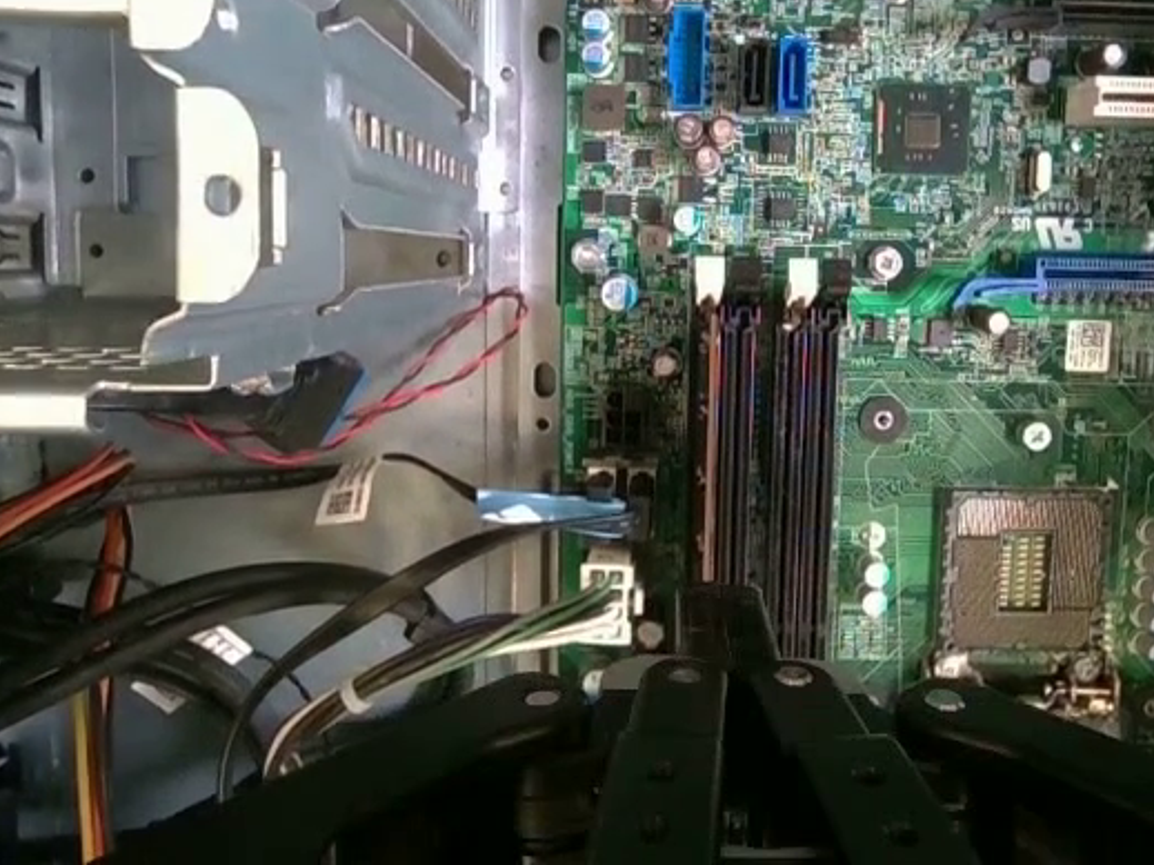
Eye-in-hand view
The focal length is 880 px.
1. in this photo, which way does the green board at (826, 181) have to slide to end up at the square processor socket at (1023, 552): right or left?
right
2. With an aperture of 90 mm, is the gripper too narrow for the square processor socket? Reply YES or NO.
NO
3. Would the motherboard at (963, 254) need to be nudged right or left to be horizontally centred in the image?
left
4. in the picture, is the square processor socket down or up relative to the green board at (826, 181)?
down
